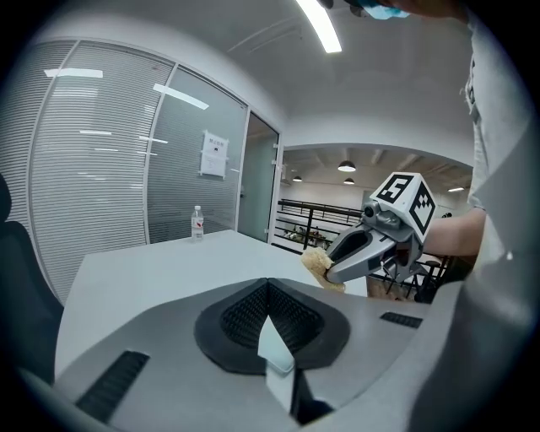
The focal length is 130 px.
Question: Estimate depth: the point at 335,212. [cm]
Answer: Close to 186cm.

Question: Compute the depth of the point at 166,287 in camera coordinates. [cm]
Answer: I'd estimate 30cm.

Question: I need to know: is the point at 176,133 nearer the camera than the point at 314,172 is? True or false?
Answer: true

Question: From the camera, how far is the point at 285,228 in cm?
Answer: I'd estimate 264cm.

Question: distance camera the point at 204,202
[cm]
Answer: Approximately 123cm.

